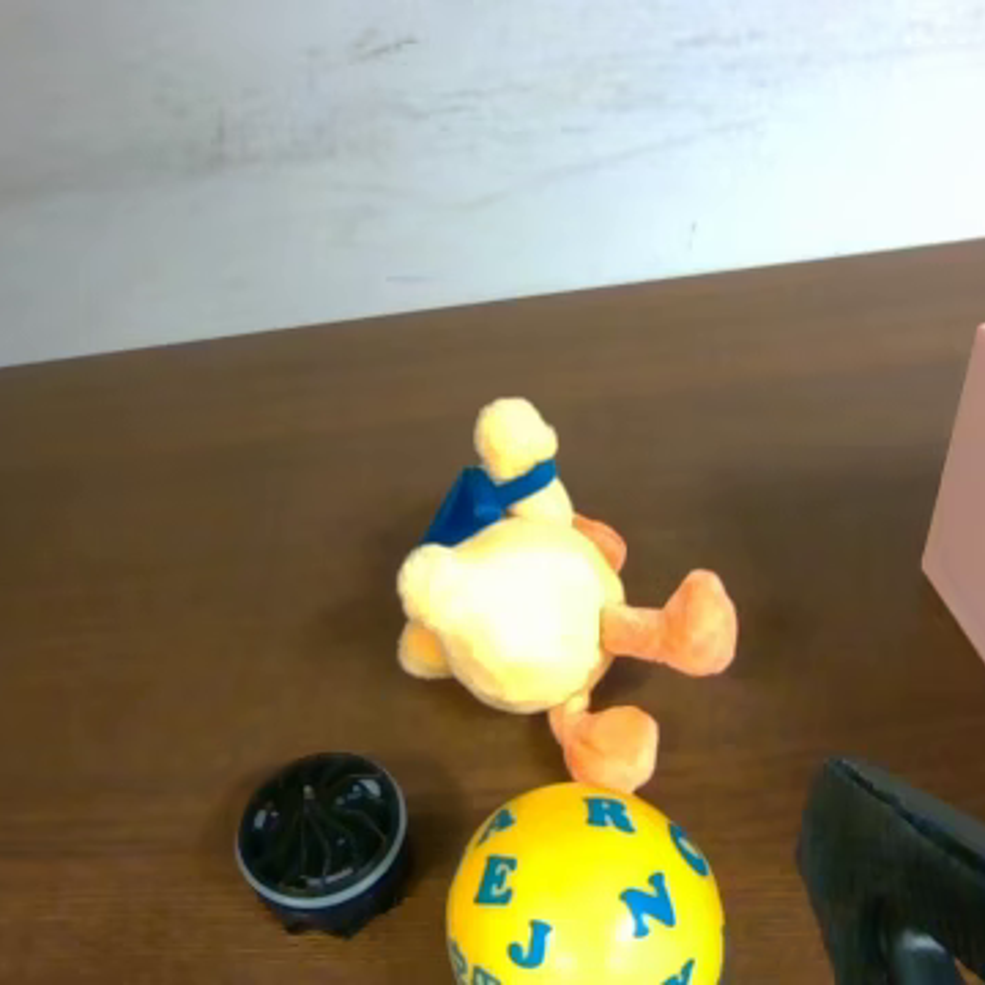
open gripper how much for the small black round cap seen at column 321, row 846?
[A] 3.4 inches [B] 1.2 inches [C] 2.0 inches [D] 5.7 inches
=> C
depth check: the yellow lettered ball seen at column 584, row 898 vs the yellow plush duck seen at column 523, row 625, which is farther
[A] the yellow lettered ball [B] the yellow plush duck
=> B
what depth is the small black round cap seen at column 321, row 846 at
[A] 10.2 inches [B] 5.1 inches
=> A
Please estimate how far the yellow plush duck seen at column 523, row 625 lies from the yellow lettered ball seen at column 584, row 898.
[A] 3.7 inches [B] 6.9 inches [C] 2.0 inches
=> A
